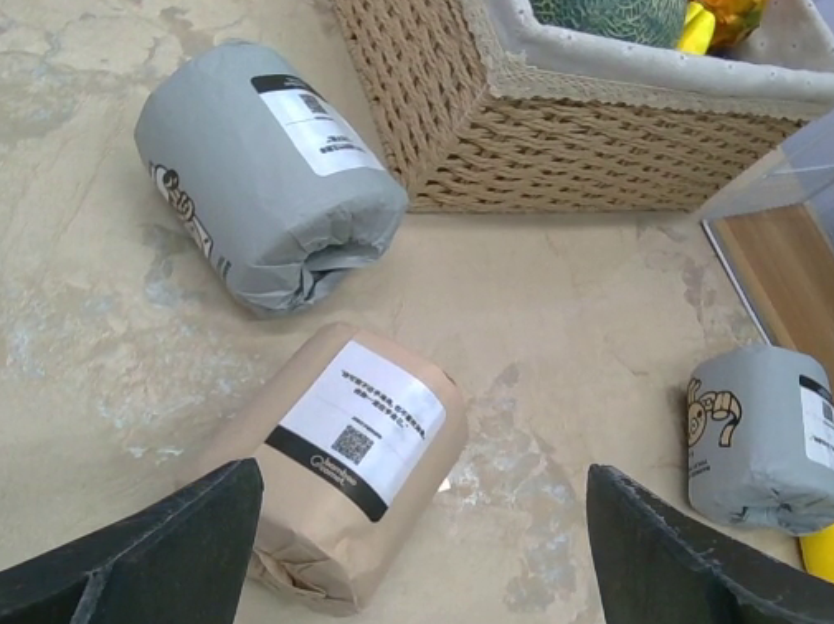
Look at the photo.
**Drag the grey roll near column 286, row 200 horizontally toward the nearest side edge of the frame. Which of its sides is at the front, left or right?**
Left.

**If the arm on the image's left takes whichever of the two is further left, which does it take, the tan roll near column 355, row 431 or the green fruit near column 634, row 5?**
The tan roll.

**If you stuck a marker halfway between the tan roll near column 355, row 431 and the green fruit near column 634, row 5, which side of the marker would the green fruit near column 634, row 5 be on, right or left?**
Right.

**If the photo were rotated a quarter turn clockwise, would the grey roll near column 286, row 200 end up nearer the top or bottom?**
Top.

